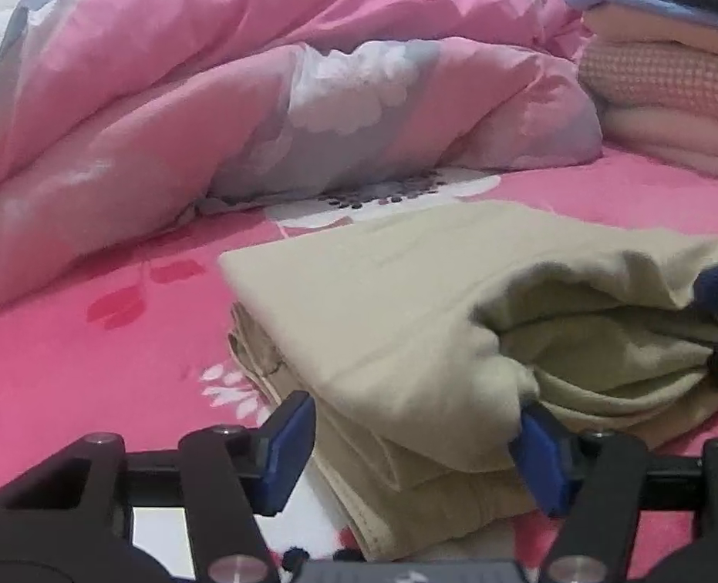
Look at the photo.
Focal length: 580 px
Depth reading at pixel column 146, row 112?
about 45.5 cm
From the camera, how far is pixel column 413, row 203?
about 53.3 cm
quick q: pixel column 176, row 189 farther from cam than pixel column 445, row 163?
no
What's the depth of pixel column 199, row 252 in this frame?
about 49.4 cm
